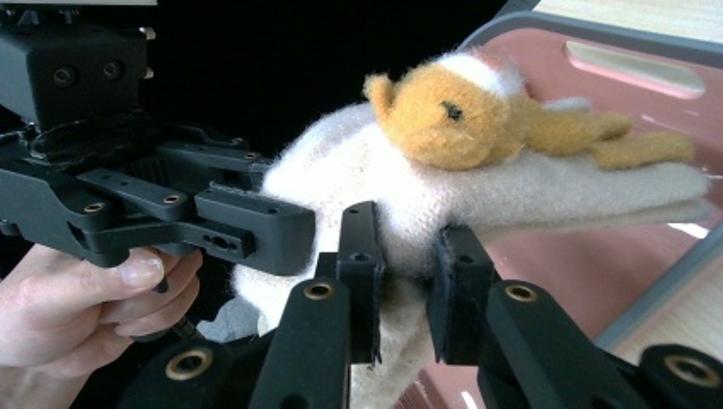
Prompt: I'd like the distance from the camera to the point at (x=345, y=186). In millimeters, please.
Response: 107 millimeters

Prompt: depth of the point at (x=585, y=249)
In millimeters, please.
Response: 242 millimeters

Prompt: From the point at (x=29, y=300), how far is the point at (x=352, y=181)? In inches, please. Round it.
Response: 6 inches

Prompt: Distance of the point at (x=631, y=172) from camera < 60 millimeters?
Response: no

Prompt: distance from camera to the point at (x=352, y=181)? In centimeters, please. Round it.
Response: 11 centimeters

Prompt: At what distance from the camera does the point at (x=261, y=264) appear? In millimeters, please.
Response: 120 millimeters

